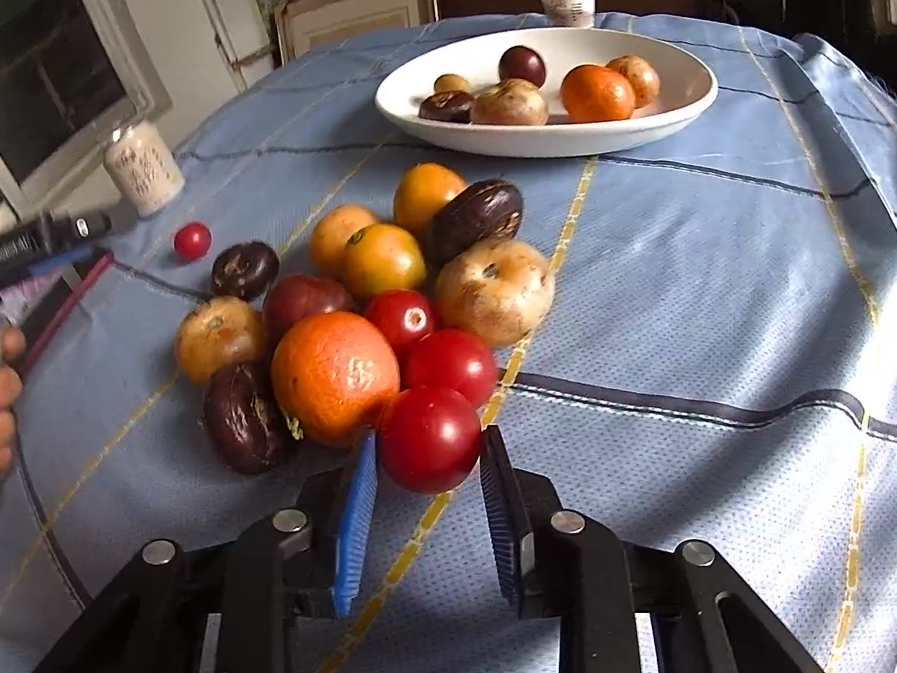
**Question:** To keep the pale brown round fruit at pixel (497, 290) from colliding with the orange at pixel (334, 367), which sideways direction in the image should it not be moved, right or left?
(A) left
(B) right
**Answer:** (A) left

**Question:** If the image were wrongly displayed as its mirror image, which way would one look from the pale brown round fruit at pixel (497, 290) to find the orange at pixel (334, 367), right or left?
(A) left
(B) right
**Answer:** (B) right

